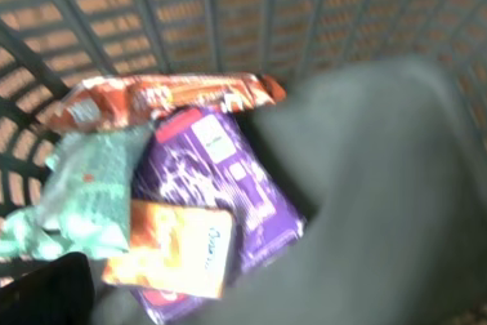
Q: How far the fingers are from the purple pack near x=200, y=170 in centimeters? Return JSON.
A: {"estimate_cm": 21.4}
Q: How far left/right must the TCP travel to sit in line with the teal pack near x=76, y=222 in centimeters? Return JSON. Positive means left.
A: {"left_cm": 12.1}
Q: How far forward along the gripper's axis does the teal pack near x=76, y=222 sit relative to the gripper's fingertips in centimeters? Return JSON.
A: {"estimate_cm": 11.7}
